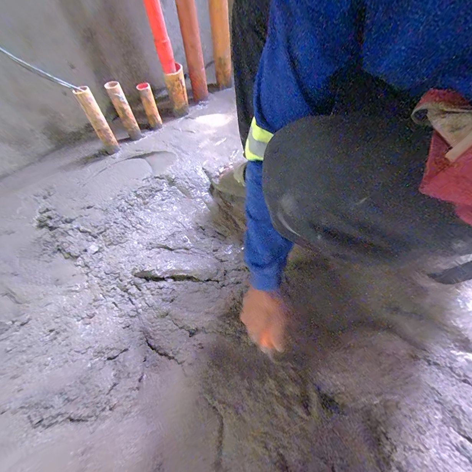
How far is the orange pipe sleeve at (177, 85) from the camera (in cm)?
84.0
